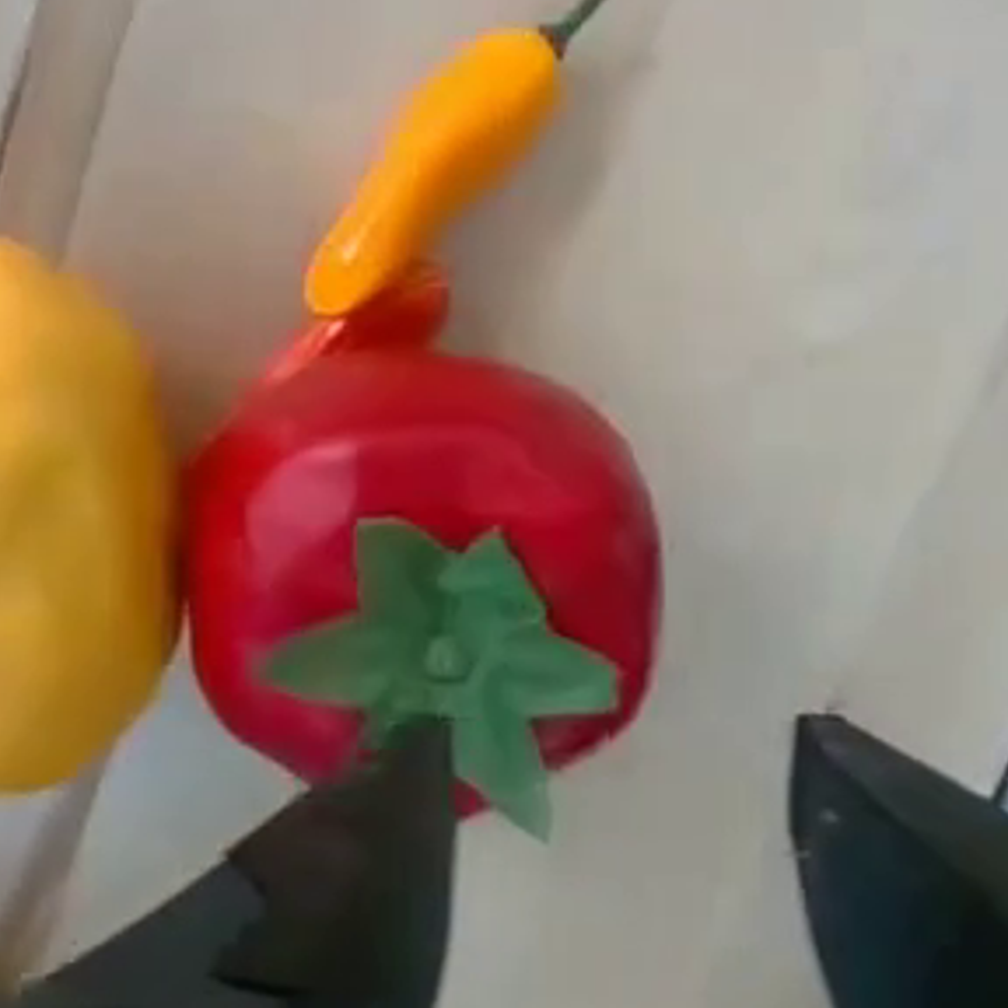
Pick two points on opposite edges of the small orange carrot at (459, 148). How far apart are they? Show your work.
Real size ≈ 1.8 cm
Edge pixels: (407, 102), (499, 183)
Size in pixels = sqrt((499 - 407)^2 + (183 - 102)^2) = 123 px
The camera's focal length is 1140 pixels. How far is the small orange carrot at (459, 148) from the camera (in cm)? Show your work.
Distance from the camera = focal length * real size / size in pixels = 1140 * 1.8 / 123 = 16.7 cm
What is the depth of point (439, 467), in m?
0.141
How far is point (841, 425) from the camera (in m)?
0.221
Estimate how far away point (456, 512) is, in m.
0.141
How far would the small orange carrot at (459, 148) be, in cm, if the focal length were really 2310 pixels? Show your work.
Distance from the camera = focal length * real size / size in pixels = 2310 * 1.8 / 123 = 33.8 cm
